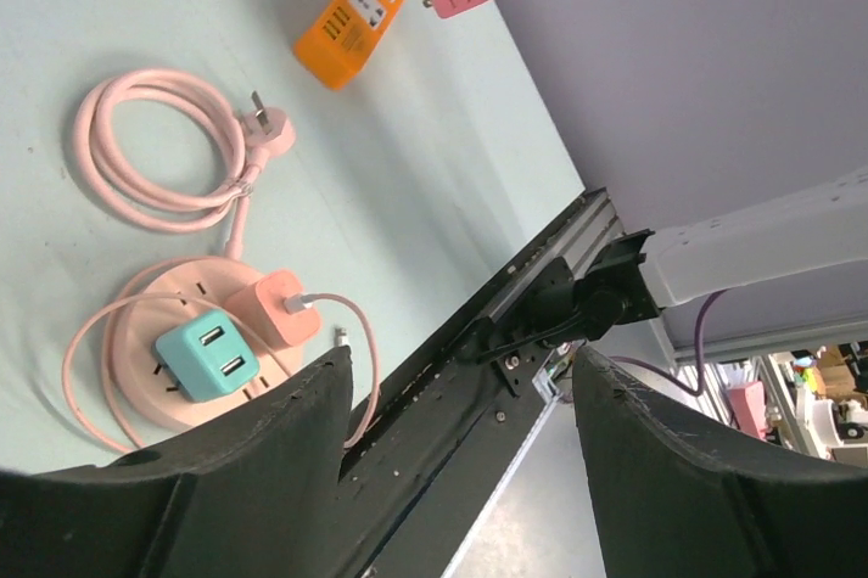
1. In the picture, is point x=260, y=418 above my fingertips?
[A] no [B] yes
A
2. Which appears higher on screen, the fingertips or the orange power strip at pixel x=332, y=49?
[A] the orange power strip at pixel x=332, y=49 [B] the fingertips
A
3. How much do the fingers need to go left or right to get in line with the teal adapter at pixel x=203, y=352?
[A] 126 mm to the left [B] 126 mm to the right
A
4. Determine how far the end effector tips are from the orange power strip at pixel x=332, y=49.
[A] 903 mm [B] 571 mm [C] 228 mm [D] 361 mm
D
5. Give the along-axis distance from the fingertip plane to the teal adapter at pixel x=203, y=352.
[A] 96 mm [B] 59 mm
B
